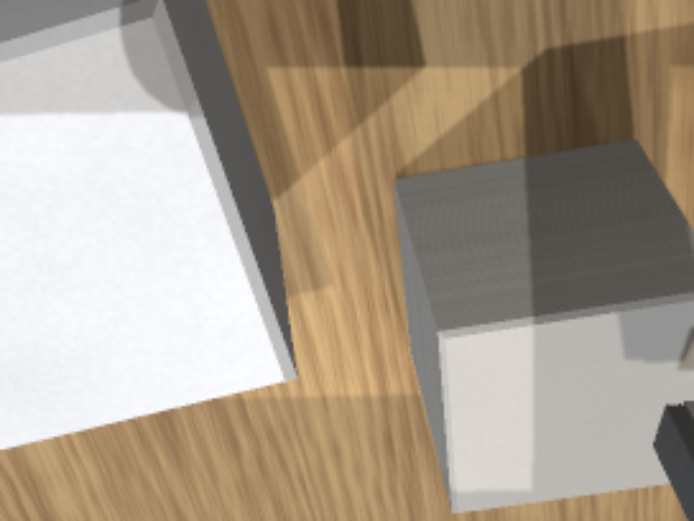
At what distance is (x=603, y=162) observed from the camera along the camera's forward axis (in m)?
0.15

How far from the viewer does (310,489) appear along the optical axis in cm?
18.6

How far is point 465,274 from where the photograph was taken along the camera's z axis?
134mm

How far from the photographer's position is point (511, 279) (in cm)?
13.3

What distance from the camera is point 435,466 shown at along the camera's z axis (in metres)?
0.19

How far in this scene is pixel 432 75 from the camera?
0.466 feet

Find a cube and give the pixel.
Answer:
(554, 320)

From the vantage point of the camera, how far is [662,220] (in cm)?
13.8
